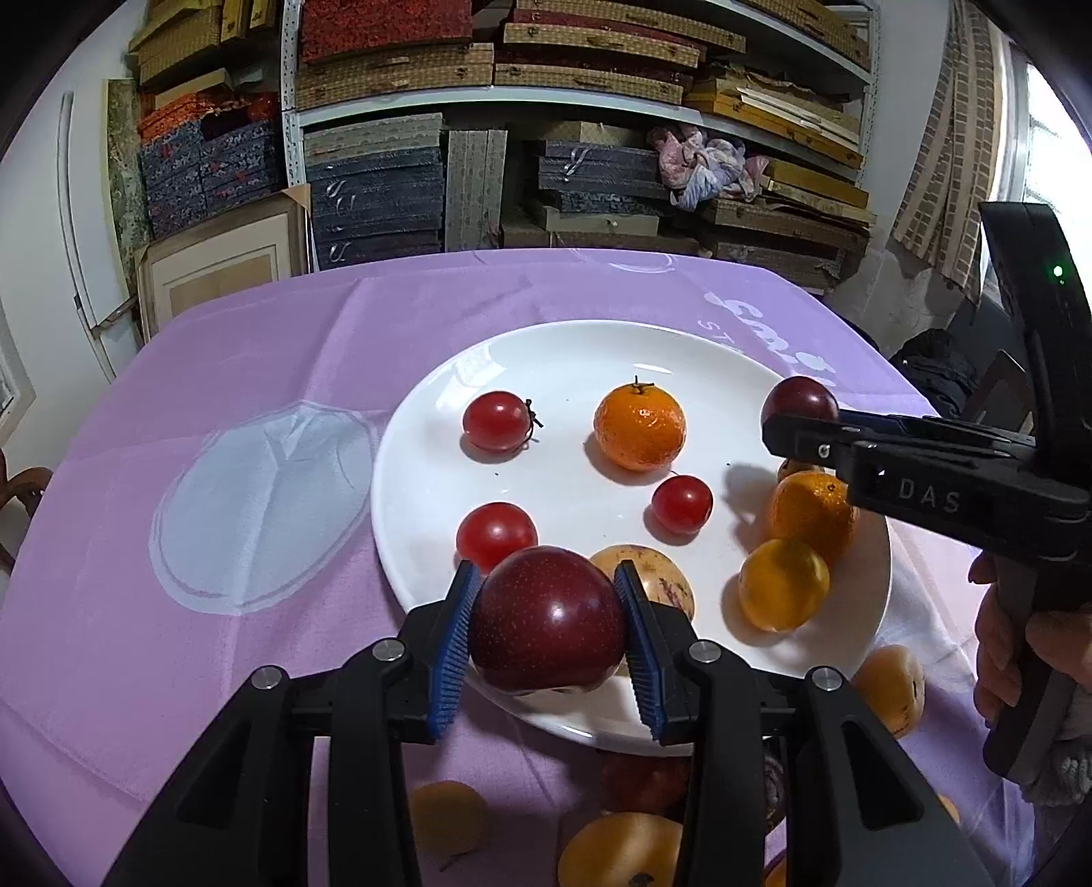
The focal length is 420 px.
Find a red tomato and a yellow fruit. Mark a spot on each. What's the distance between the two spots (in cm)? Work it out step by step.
Red tomato: pixel (495, 531), depth ≈ 15.5 cm
Yellow fruit: pixel (783, 577), depth ≈ 13.9 cm
Offset in the image plane ≈ 11.1 cm
Depth offset = 15.5 - 13.9 = 1.6 cm
Distance = sqrt(offset in the image plane^2 + depth offset^2) = sqrt(11.1^2 + 1.6^2) = 11.2 cm
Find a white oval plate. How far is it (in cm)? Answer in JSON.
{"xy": [585, 506], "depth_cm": 20.4}
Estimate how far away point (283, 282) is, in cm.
44.4
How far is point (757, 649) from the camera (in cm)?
15.0
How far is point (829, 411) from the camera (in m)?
0.161
